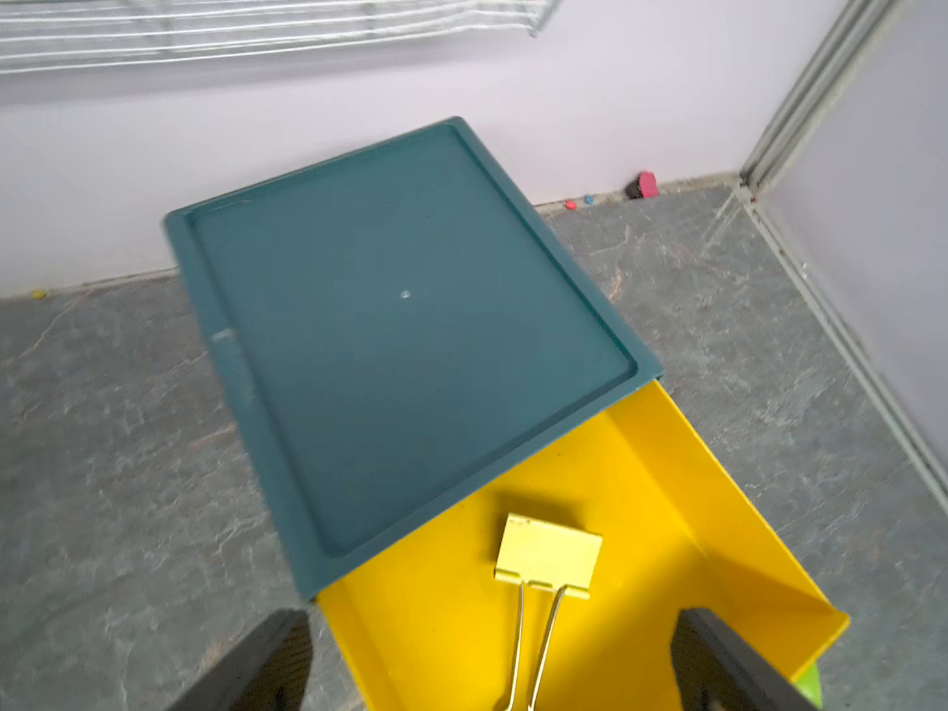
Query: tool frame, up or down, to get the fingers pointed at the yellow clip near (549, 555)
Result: down
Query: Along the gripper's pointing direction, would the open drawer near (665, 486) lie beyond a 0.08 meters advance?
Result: Yes
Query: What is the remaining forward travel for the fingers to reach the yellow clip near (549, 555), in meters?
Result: 0.107
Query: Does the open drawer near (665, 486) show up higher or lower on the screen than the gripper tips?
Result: Higher
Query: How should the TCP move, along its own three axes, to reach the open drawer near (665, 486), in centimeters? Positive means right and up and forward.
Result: [10.9, -8.0, 14.5]
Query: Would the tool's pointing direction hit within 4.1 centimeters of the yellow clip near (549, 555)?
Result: No
